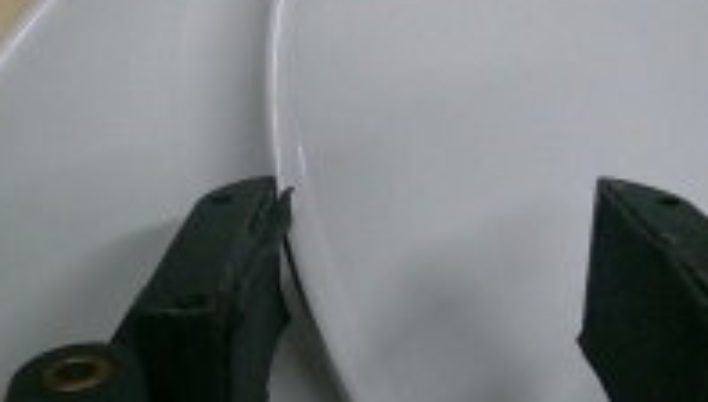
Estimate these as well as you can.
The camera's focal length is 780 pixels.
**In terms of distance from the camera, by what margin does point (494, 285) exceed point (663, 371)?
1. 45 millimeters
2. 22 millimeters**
2.

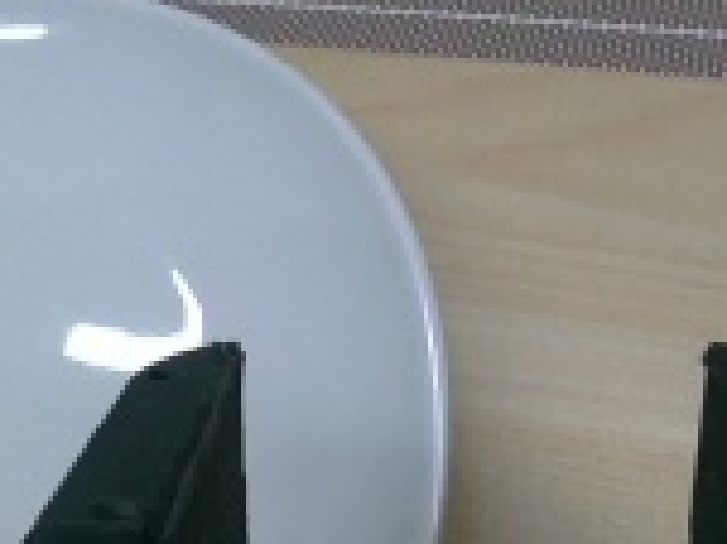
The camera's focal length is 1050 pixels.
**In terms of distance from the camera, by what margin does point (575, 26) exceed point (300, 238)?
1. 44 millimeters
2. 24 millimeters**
1.

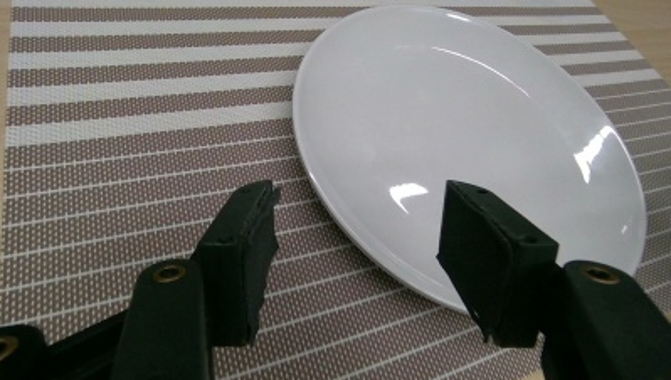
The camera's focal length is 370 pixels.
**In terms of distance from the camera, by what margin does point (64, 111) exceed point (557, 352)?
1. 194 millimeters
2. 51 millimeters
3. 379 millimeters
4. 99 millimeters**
4.

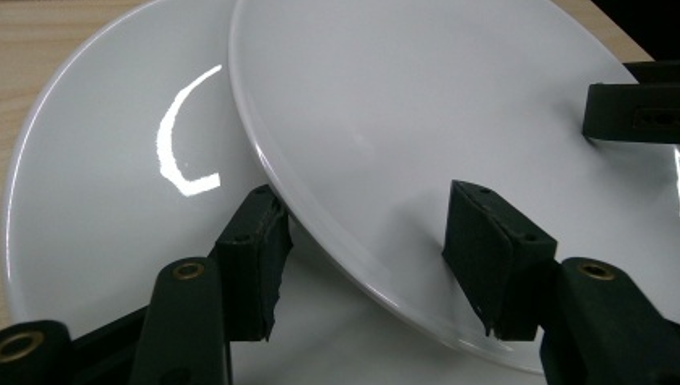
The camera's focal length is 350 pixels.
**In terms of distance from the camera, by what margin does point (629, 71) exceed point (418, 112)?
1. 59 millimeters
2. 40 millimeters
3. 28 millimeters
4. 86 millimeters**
2.

